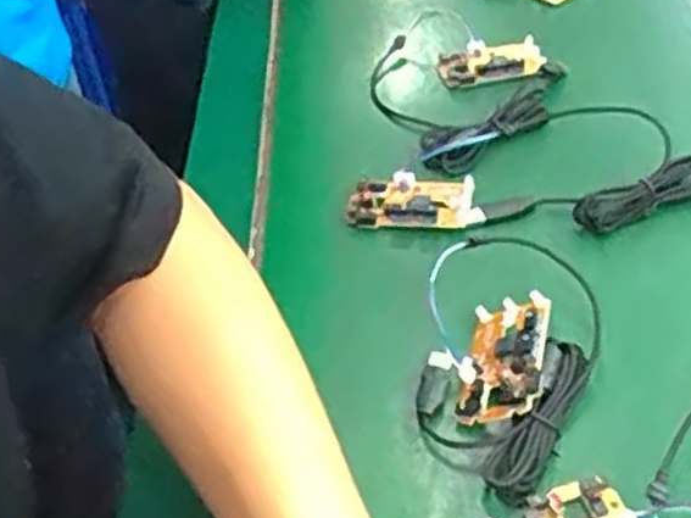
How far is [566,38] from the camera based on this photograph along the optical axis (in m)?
0.79

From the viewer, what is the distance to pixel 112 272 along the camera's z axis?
389 mm

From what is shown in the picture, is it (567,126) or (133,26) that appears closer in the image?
(567,126)

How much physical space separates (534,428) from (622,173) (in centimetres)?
24.8

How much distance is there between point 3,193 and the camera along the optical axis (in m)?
0.35

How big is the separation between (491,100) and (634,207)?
0.17m

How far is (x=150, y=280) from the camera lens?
40.3 cm

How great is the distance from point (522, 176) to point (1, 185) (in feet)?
1.40

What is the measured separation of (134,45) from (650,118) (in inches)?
19.21

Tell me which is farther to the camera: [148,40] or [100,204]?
[148,40]

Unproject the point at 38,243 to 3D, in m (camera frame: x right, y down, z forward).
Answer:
(-0.117, -0.006, 0.362)

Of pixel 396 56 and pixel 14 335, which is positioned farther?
pixel 396 56

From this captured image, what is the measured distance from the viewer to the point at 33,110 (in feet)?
1.22

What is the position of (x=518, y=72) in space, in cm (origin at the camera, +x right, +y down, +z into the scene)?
(13.7, -14.7, 72.6)

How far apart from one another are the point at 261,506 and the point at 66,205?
0.14 m

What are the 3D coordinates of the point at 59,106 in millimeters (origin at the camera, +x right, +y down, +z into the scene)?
(-117, -62, 390)

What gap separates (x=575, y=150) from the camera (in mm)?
655

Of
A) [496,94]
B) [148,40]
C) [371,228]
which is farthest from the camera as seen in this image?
[148,40]

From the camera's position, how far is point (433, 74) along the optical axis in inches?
29.51

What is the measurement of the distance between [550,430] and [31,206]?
0.26 meters

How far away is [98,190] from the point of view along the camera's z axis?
15.27 inches

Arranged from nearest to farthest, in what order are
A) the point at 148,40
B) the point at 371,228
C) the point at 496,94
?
the point at 371,228 < the point at 496,94 < the point at 148,40

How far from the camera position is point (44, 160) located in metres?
0.37
